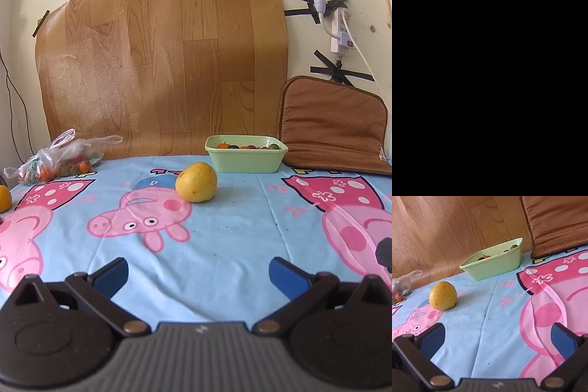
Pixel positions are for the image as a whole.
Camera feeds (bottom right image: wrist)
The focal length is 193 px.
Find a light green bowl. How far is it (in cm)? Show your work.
Pixel: (494, 263)
Opposite edges: (464, 271), (522, 251)
Size in pixels = sqrt((522 - 464)^2 + (271 - 251)^2) = 61 px
True size: about 15.3 cm
Depth = focal length * true size / size in pixels = 193 * 15.3 / 61 = 48.4 cm
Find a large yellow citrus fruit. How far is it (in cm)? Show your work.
Pixel: (442, 296)
Opposite edges: (442, 281), (442, 311)
Size in pixels = 311 - 281 = 30 px
True size: about 6.4 cm
Depth = focal length * true size / size in pixels = 193 * 6.4 / 30 = 41.2 cm
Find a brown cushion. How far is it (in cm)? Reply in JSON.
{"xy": [579, 207], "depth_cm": 53.2}
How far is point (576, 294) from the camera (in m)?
0.27
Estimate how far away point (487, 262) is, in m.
0.47
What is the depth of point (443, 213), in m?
0.62
